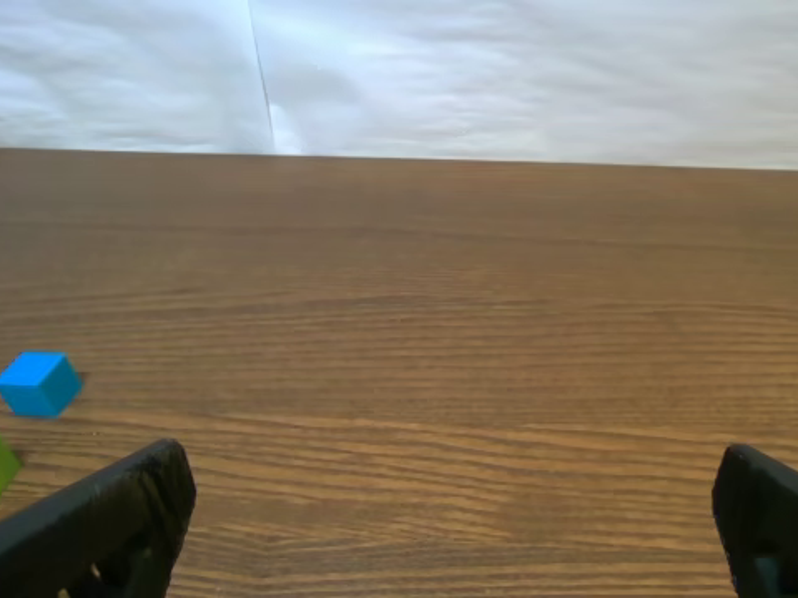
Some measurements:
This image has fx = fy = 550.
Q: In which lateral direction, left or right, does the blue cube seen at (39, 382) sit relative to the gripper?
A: Left.
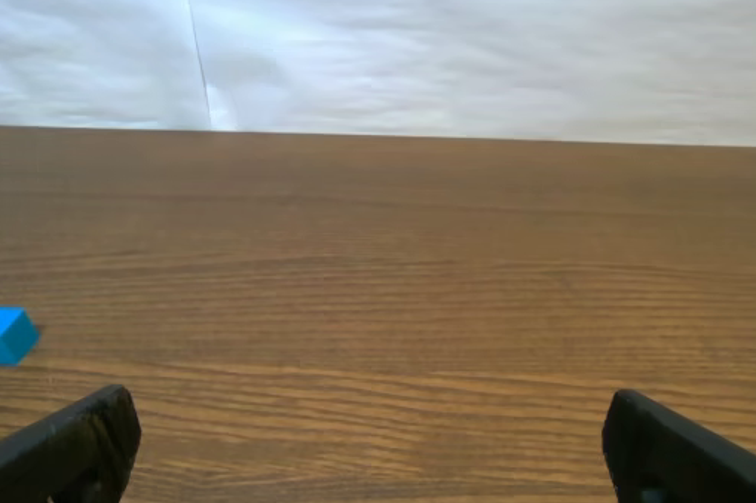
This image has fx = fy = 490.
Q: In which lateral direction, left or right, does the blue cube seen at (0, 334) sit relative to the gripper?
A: Left.
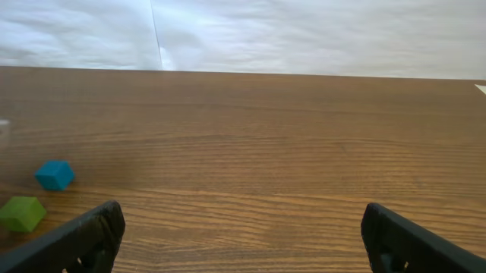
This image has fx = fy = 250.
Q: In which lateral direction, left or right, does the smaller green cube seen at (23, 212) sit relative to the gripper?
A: Left.
